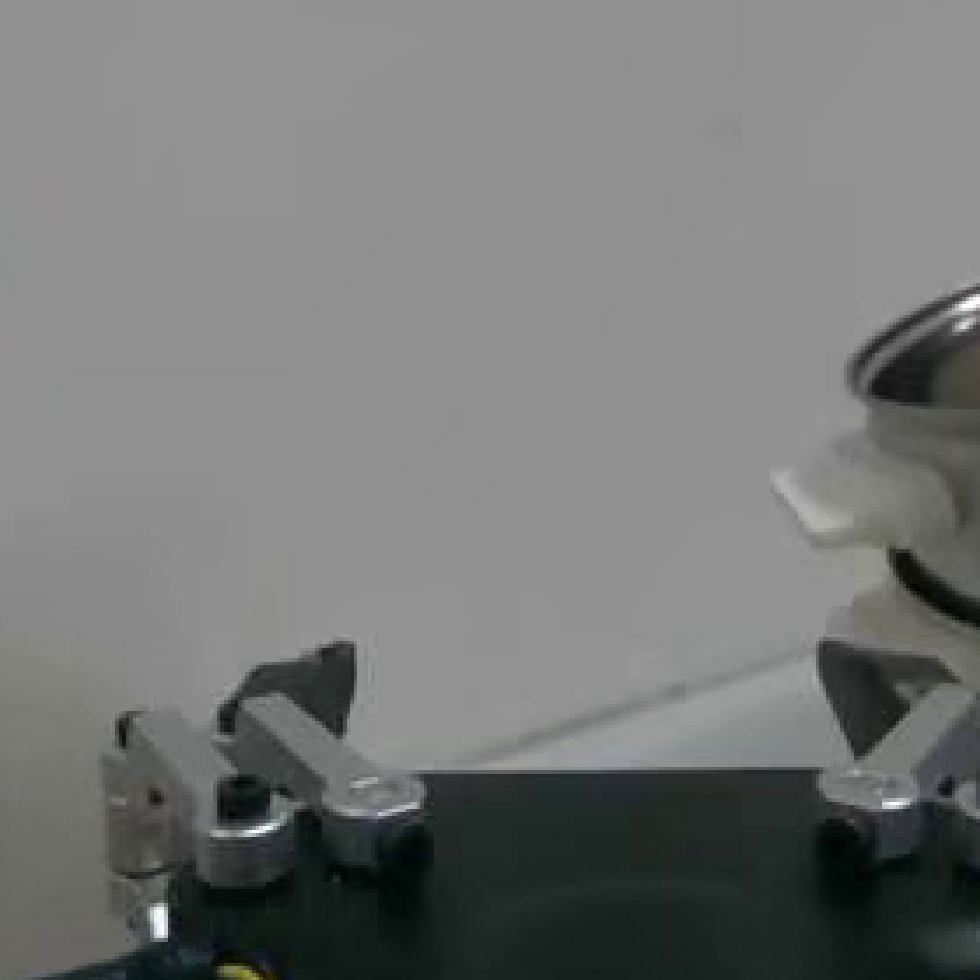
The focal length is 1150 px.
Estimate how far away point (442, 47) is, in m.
0.657
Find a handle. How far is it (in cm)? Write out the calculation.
Pixel: (862, 498)
Edges: (802, 534), (925, 468)
Apparent size = √((925 − 802)² + (534 − 468)²) = 140 px
True size ≈ 4.3 cm
Depth = focal length × true size ÷ apparent size = 1150 × 4.3 ÷ 140 = 35.3 cm
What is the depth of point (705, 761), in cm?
62.9
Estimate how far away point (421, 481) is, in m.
0.693
